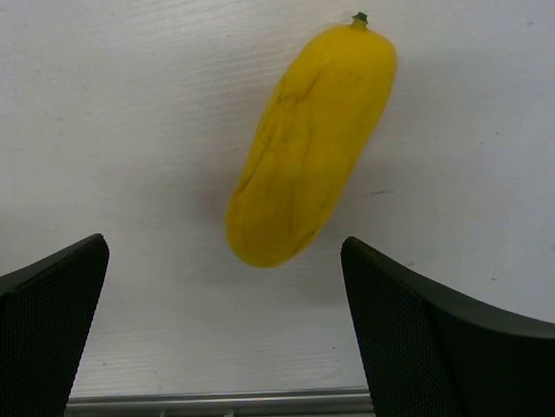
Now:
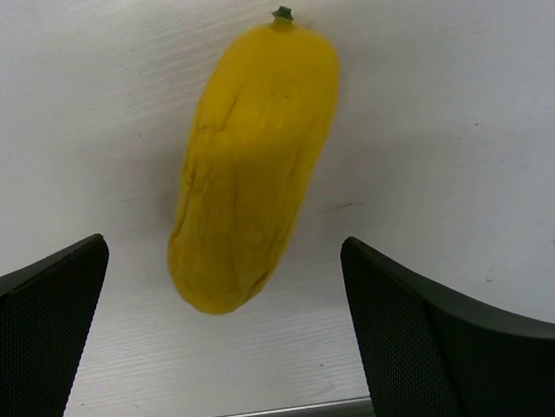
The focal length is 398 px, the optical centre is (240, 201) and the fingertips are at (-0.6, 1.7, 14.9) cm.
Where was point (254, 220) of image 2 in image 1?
[316, 179]
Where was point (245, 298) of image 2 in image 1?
[292, 252]
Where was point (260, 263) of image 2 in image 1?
[312, 219]
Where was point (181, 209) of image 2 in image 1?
[251, 167]
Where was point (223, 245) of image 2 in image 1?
[286, 198]
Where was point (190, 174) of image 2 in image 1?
[267, 135]
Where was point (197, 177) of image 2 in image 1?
[274, 137]
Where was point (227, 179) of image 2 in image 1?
[301, 140]
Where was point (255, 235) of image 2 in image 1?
[313, 195]
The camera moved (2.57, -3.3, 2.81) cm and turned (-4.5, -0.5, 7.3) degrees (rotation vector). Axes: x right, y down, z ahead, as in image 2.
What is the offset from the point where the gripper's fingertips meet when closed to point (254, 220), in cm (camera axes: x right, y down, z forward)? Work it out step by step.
In image 1: (316, 179)
Lens distortion: small
Corrected for the turn = (316, 179) rotated by (4.5, 0.5, -7.3) degrees = (315, 138)
Parallax in y = 138 - 220 = -82 px
Pixels from centre = 138 - 201 = -63 px
Depth = (focal length · move down - pixels from centre · move ahead) / parallax = (398 · (-3.3) - (-63) · 2.81) / (-82) = (-1313.4 - (-177.03)) / (-82) = -1136.37 / (-82) = 13.9 cm
Right of the camera = (x - centre x) · depth / focal length = (254 - 240) · 13.9 / 398 = 0.5 cm
Down from the camera = (y - centre y) · depth / focal length = (220 - 201) · 13.9 / 398 = 0.7 cm
From the fingertips = (right, down, depth) - fingertips = (0.5, 0.7, 13.9) - (-0.6, 1.7, 14.9) = (1.1, -1.0, -1.0) cm
Between the fingers? maybe
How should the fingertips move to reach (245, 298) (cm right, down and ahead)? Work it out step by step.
In image 1: (292, 252)
Lens distortion: small
Corrected for the turn = (292, 252) rotated by (4.5, 0.5, -7.3) degrees = (299, 213)
Parallax in y = 213 - 298 = -85 px
Pixels from centre = 213 - 201 = 12 px
Depth = (focal length · move down - pixels from centre · move ahead) / parallax = (398 · (-3.3) - 12 · 2.81) / (-85) = (-1313.4 - 33.72) / (-85) = -1347.12 / (-85) = 15.8 cm
Right of the camera = (x - centre x) · depth / focal length = (245 - 240) · 15.8 / 398 = 0.2 cm
Down from the camera = (y - centre y) · depth / focal length = (298 - 201) · 15.8 / 398 = 3.9 cm
From the fingertips = (right, down, depth) - fingertips = (0.2, 3.9, 15.8) - (-0.6, 1.7, 14.9) = (0.8, 2.2, 0.9) cm
Between the fingers? no
